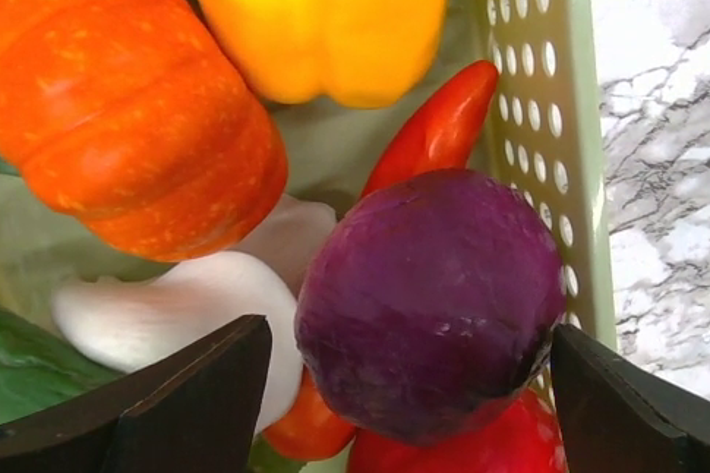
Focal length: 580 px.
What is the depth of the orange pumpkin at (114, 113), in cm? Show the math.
Real size ≈ 5.3 cm
Endpoints: (25, 179), (214, 41)
Size in pixels = √((214 − 25)² + (179 − 41)²) = 234 px
Distance = focal length × real size / size in pixels = 580 × 5.3 / 234 = 13.1 cm
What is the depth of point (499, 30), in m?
0.174
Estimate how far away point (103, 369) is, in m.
0.155
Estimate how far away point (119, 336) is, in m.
0.156
